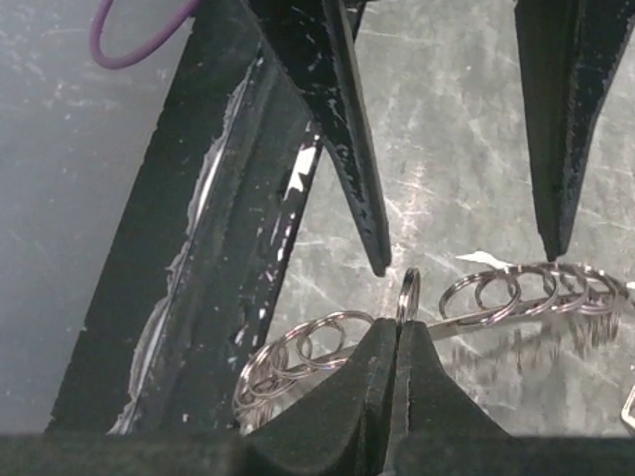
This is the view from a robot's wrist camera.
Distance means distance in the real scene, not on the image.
**Question:** How far would I have to move to get from point (591, 421) to point (32, 289) in a straight line?
**Answer:** 357 millimetres

**Question:** Depth reading at point (253, 89)?
**Answer:** 422 millimetres

**Question:** Point (159, 414) or point (110, 149), which one's closer?
**Answer:** Point (159, 414)

